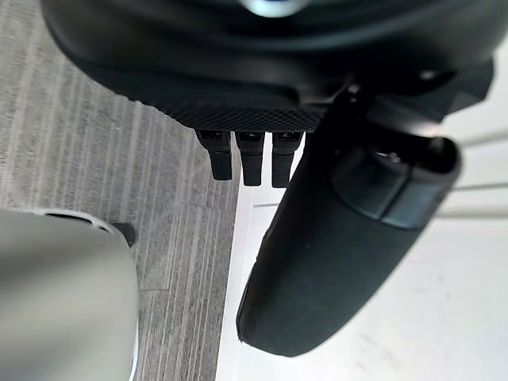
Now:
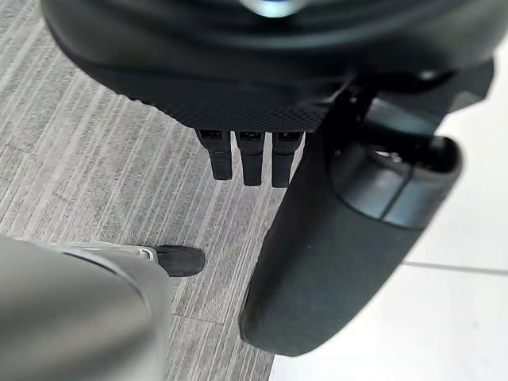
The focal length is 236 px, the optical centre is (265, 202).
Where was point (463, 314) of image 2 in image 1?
hidden
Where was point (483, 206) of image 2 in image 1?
hidden
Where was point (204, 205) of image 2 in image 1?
[121, 178]
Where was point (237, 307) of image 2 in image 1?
[181, 272]
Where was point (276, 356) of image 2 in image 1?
[226, 305]
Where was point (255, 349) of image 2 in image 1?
[205, 304]
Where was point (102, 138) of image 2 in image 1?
out of view
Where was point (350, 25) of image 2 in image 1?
on the gripper
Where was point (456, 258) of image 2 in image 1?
hidden
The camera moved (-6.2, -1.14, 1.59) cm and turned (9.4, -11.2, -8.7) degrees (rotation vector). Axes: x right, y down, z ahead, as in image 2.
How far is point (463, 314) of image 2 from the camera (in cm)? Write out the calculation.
Same point in image 1: hidden, so can't triangulate
Depth by eye ≈ 27.2 cm
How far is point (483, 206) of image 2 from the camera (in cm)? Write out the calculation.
Same point in image 1: hidden, so can't triangulate
Depth by eye ≈ 29.3 cm
